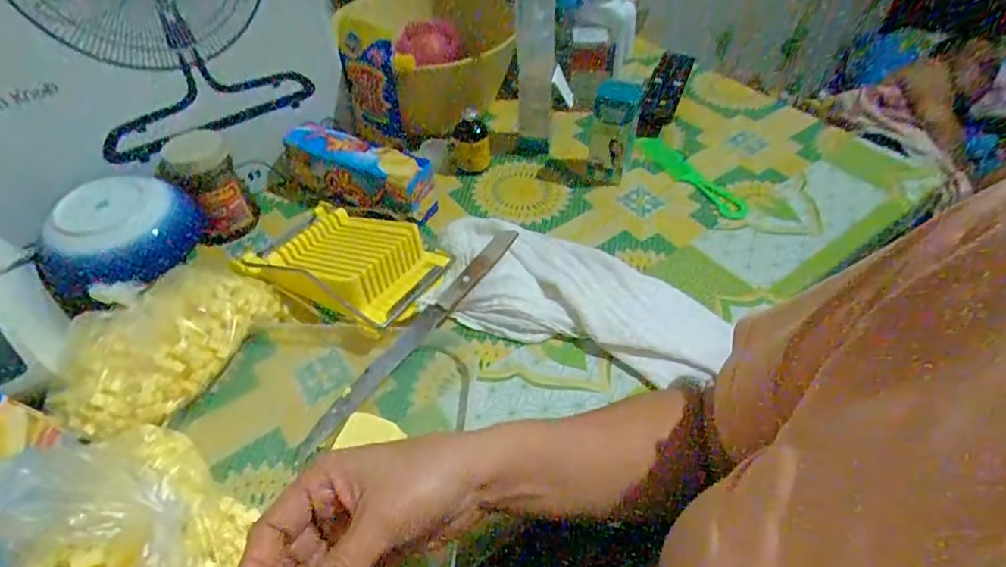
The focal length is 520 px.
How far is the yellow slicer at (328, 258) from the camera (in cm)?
51.6
